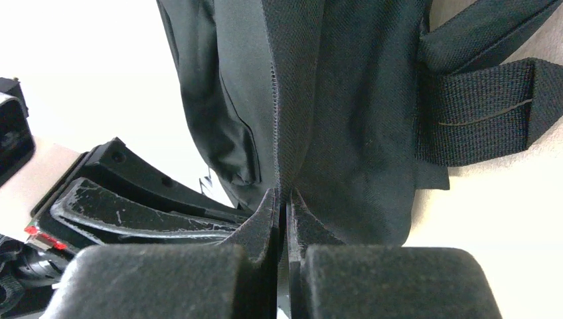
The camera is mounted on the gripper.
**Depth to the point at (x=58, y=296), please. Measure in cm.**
3.2 centimetres

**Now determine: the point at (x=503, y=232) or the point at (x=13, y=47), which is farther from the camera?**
the point at (x=13, y=47)

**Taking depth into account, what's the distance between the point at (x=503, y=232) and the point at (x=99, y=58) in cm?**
73.3 centimetres

